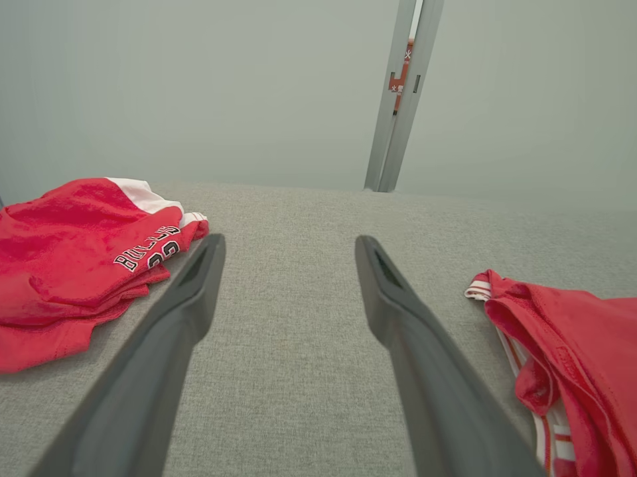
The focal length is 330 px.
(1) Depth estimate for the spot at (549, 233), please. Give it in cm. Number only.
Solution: 42.4
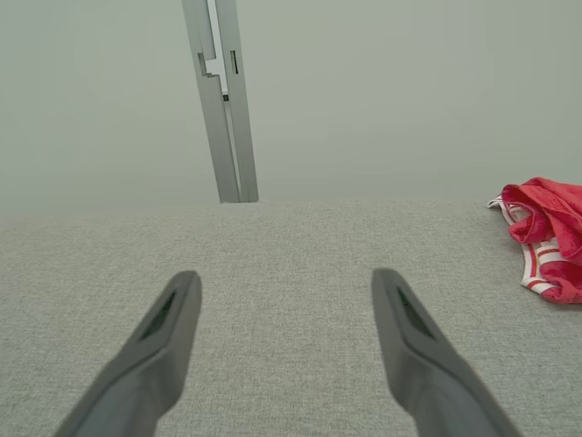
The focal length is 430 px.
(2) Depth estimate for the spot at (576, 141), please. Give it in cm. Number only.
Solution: 71.9
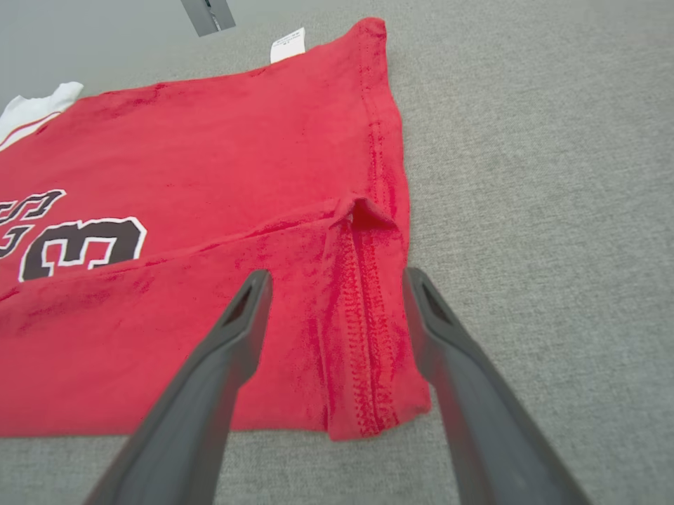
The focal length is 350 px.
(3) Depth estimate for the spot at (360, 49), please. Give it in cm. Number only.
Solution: 21.8
